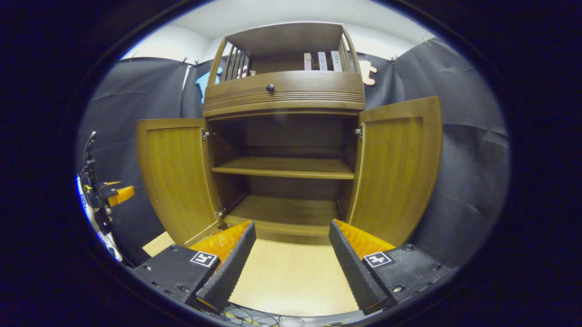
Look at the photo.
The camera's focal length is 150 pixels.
| the point at <295, 267> vs the point at <259, 208> closest | The point at <295, 267> |
| the point at <236, 232> vs the point at <356, 257> closest | The point at <356, 257> |
| the point at <278, 261> vs the point at <329, 92> closest | The point at <329, 92> |
| the point at <348, 214> camera distance | 0.474 metres |
